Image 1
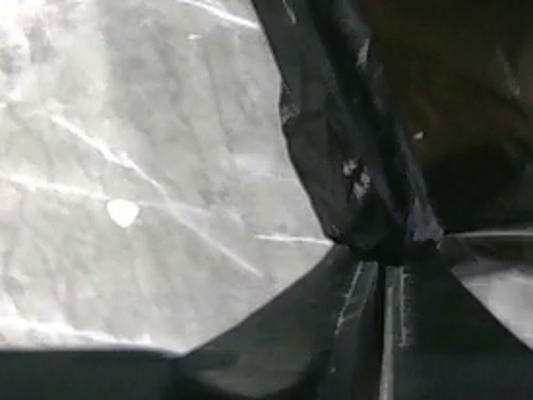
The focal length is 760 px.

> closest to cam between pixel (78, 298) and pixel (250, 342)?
pixel (250, 342)
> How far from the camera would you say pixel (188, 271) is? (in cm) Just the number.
30.0
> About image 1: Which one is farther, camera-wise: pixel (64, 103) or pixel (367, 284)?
pixel (64, 103)
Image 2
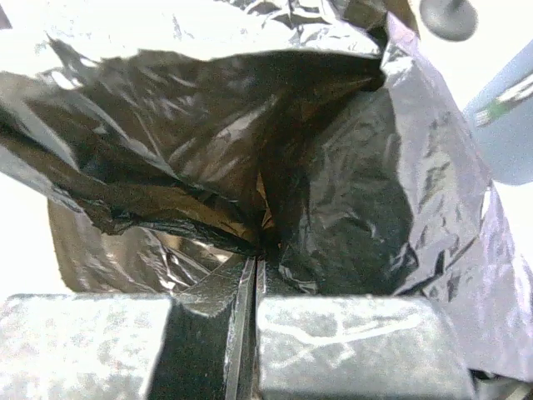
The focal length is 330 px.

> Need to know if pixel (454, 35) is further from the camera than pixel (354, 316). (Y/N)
Y
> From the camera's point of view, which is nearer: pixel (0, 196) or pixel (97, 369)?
pixel (97, 369)
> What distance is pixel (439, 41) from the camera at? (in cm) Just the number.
51.7
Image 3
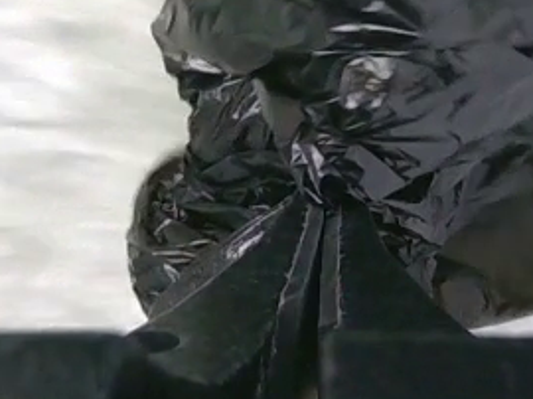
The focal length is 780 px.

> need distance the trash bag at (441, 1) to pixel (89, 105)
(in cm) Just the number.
15.7
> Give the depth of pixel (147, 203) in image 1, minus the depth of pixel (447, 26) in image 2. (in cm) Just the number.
-22.6
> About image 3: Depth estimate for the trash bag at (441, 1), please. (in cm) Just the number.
13.2
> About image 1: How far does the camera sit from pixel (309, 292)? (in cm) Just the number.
10.1
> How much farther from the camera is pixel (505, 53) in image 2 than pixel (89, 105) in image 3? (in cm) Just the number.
25.6
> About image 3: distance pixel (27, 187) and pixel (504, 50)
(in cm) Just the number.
19.0
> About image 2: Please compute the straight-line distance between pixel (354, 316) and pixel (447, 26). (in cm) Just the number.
63.1
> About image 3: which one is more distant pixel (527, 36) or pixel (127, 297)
pixel (127, 297)
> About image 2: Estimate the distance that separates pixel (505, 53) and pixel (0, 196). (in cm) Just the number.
77.4
